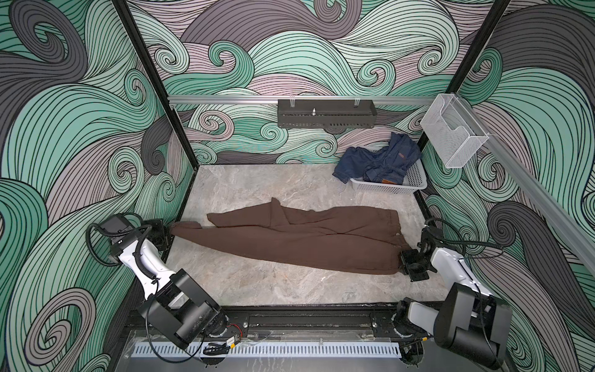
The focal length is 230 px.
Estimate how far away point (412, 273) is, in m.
0.758
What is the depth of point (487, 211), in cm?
79.5
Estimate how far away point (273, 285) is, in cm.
83.6
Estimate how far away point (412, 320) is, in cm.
62.2
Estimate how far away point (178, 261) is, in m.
0.896
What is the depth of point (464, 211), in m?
0.902
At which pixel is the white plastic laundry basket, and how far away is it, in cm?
(416, 179), 110.5 cm
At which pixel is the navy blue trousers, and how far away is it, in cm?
(388, 164), 116.1 cm
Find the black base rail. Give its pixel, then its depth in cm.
(240, 316), 76.7 cm
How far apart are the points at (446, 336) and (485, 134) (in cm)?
67.7
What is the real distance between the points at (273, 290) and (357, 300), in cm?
30.4
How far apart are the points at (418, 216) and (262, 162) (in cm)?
84.1
